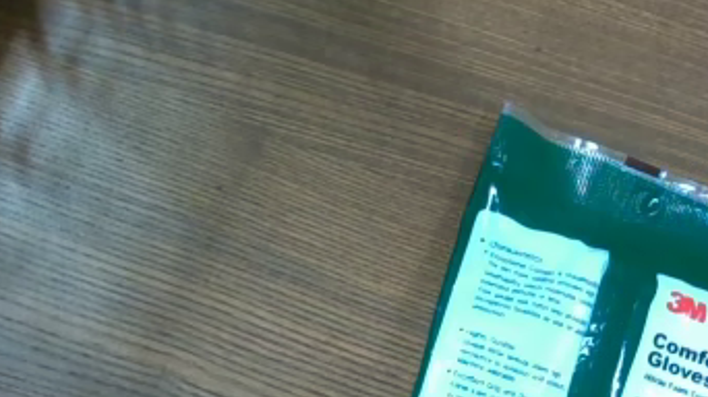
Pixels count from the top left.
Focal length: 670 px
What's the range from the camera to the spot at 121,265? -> Approx. 9.6 inches.
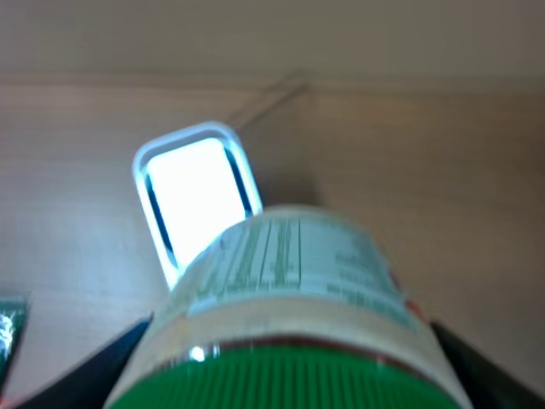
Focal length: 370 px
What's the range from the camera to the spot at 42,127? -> Approx. 16.9 inches.
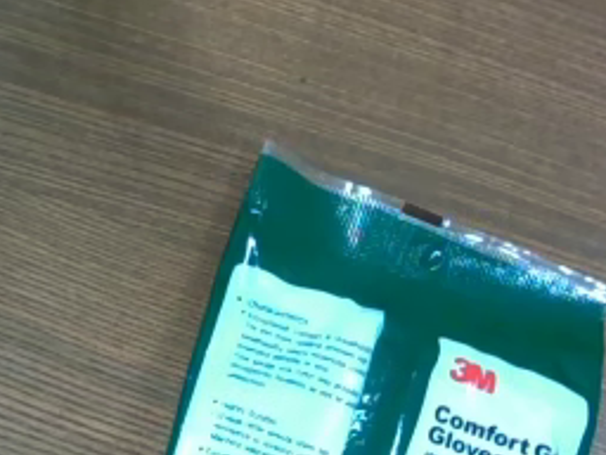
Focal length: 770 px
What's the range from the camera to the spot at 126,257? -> Approx. 9.8 inches.
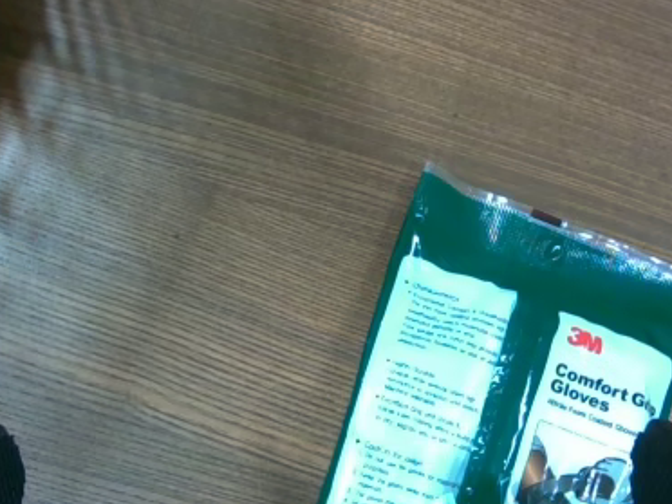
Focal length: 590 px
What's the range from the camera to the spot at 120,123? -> Approx. 10.1 inches.
